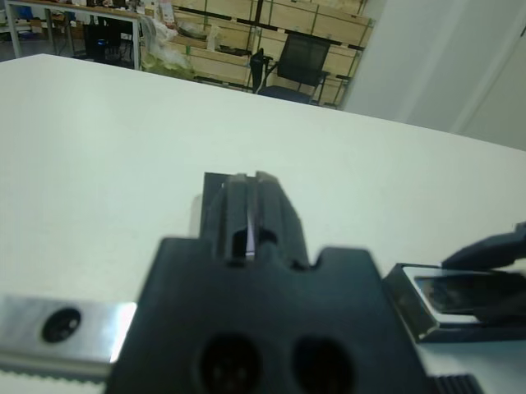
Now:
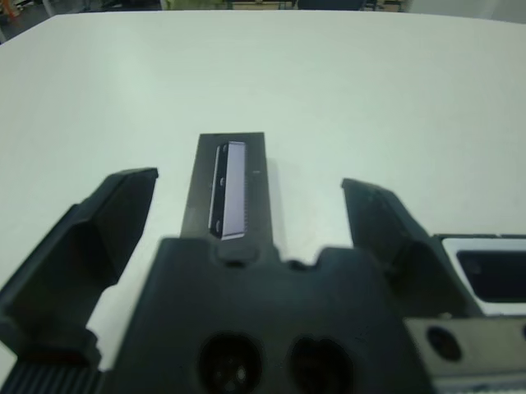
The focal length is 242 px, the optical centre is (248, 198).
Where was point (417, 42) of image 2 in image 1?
[358, 134]
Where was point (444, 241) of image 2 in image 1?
[404, 268]
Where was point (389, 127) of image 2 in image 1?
[348, 189]
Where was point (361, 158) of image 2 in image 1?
[331, 208]
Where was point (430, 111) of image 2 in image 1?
[374, 181]
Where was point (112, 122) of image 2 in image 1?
[109, 154]
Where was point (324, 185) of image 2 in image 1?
[307, 225]
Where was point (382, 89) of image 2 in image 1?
[338, 162]
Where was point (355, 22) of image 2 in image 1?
[312, 114]
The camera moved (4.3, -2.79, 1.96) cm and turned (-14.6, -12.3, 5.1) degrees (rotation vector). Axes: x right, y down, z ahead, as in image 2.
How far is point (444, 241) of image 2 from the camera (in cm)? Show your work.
Match in image 1: (404, 268)
Lens distortion: small
Without the rotation = (404, 268) rotated by (14.6, 12.3, -5.1) degrees = (487, 193)
Shift in y = 193 - 241 = -48 px
Pixels from centre = 193 - 198 = -5 px
Depth = (focal length · move down - pixels from centre · move ahead) / shift = (242 · (-2.79) - (-5) · 1.96) / (-48) = (-675.18 - (-9.8)) / (-48) = -665.38 / (-48) = 13.9 cm
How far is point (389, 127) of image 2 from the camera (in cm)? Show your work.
Match in image 1: (348, 189)
Lens distortion: small
Without the rotation = (348, 189) rotated by (14.6, 12.3, -5.1) degrees = (419, 106)
Shift in x = 419 - 389 = 30 px
Pixels from centre = 419 - 248 = 171 px
Depth = (focal length · move right - pixels from centre · move ahead) / shift = (242 · 4.3 - 171 · 1.96) / 30 = (1040.6 - 335.16) / 30 = 705.44 / 30 = 23.5 cm
